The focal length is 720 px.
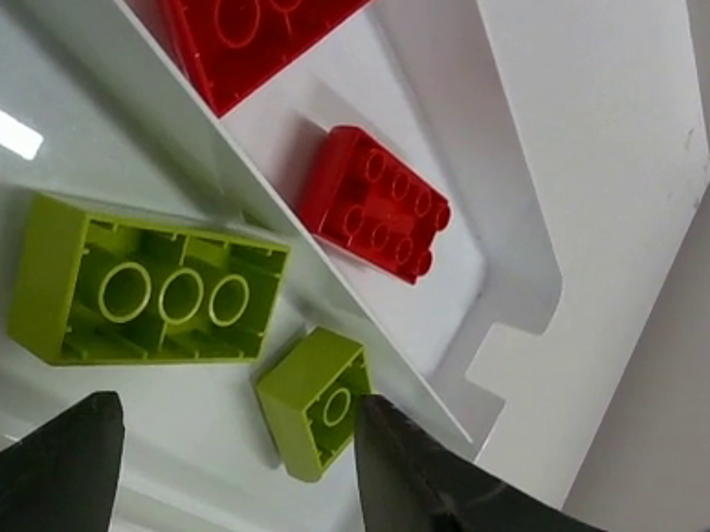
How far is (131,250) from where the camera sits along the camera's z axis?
0.150 metres

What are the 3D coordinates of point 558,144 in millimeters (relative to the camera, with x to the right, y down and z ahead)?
(98, -58, 367)

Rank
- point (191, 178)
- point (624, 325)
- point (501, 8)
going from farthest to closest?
point (624, 325)
point (501, 8)
point (191, 178)

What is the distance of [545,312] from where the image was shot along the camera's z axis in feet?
1.059

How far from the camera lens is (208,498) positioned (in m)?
0.223

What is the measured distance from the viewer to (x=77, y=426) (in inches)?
4.44

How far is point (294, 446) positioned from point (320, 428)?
0.034 ft

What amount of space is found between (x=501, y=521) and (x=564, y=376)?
43.5 cm

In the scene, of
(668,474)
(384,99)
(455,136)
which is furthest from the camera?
(668,474)

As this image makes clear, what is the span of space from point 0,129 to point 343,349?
122mm

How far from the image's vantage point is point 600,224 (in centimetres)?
45.7

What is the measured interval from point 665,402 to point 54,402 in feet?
1.927

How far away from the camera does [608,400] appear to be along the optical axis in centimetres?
61.1

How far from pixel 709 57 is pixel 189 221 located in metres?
0.451

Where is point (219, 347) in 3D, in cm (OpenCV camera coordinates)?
(-3.3, 2.0, 17.3)

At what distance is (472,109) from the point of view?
0.239 meters

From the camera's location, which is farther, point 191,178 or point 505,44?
point 505,44

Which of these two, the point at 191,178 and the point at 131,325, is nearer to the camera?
the point at 131,325

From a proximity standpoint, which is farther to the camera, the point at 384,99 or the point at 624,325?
the point at 624,325

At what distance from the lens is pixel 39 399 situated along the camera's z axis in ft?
0.527

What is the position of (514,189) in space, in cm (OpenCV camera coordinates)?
(5.7, -2.7, 27.1)

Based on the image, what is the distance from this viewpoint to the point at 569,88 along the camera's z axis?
35.7 cm

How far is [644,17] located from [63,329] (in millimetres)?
370
